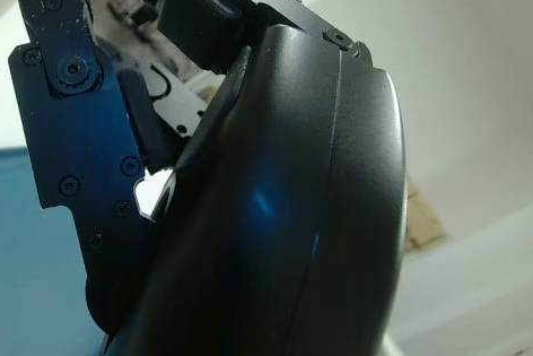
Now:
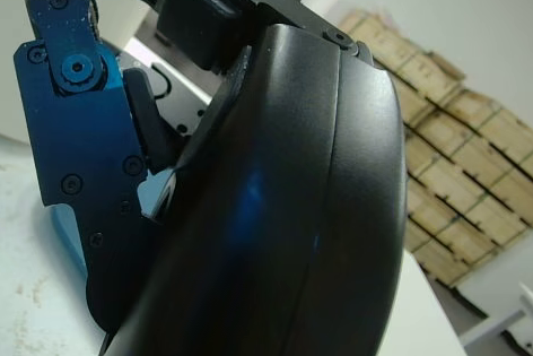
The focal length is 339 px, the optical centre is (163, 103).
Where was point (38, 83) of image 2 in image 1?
on the gripper
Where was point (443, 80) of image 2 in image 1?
hidden
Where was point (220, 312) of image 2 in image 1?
on the gripper
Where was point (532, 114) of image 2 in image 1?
hidden
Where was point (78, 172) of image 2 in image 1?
on the gripper
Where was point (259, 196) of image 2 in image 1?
on the gripper
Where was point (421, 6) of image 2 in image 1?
hidden
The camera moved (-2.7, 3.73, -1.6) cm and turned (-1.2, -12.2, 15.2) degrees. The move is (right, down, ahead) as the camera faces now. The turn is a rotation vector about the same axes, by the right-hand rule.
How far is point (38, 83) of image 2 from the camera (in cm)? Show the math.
In image 1: it moves with the camera, so can't triangulate
Depth by eye ≈ 7.3 cm
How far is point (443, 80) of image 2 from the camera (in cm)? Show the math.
In image 1: hidden, so can't triangulate
Depth by eye ≈ 247.4 cm
